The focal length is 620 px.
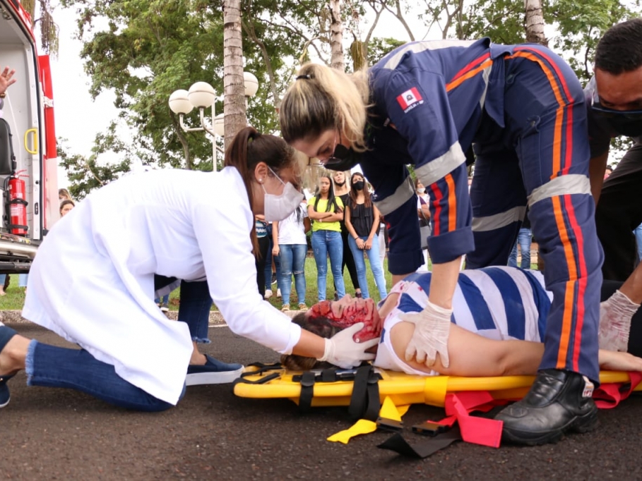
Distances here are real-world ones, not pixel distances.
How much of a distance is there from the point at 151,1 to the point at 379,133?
48.4 feet

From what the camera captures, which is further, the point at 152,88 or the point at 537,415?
the point at 152,88

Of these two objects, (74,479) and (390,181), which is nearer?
(74,479)

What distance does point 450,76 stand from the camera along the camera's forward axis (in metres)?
2.36

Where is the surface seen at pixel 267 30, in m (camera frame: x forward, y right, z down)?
(16.51, -1.44, -5.63)

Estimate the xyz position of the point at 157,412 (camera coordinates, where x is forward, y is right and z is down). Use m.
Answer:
(2.48, -0.66, 0.69)

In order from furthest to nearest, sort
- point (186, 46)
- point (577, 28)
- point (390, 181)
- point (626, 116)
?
point (186, 46)
point (577, 28)
point (390, 181)
point (626, 116)

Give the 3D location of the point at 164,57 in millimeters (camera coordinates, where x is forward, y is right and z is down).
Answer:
(16606, -4227, -4942)

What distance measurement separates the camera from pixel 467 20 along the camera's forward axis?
15932mm

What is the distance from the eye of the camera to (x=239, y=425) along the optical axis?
2.32m

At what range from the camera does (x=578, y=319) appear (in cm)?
213

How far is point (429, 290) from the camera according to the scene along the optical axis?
7.69 ft

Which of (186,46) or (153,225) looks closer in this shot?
(153,225)

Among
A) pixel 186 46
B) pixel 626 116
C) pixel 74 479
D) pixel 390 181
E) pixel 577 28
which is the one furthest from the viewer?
pixel 186 46

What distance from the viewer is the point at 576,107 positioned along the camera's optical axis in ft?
7.77

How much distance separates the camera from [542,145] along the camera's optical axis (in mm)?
2324

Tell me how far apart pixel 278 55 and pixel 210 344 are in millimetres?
13857

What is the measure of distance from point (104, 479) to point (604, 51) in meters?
2.11

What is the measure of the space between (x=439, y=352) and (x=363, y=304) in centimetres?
49

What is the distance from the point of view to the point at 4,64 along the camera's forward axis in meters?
5.59

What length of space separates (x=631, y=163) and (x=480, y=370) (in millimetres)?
1460

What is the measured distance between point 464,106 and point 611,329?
1065 millimetres

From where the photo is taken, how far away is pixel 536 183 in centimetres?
233
